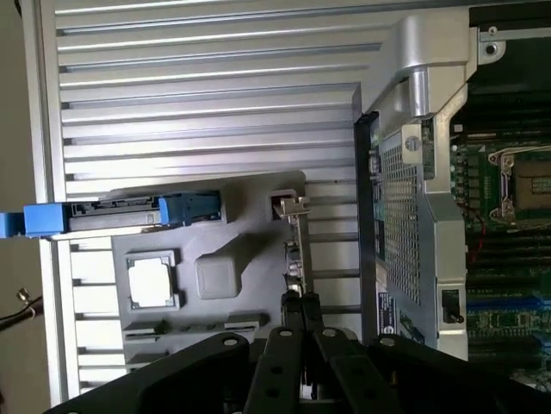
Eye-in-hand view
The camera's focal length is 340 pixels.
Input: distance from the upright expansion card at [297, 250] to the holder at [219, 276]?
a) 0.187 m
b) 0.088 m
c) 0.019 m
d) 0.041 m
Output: b
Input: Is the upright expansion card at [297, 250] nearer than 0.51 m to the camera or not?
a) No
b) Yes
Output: b
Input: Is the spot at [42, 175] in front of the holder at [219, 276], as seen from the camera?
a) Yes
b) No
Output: b
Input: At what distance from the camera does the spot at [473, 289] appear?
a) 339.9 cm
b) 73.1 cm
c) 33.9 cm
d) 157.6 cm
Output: c
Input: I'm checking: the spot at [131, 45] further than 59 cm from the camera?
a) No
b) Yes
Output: a
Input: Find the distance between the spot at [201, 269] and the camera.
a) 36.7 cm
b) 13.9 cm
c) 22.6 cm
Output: c
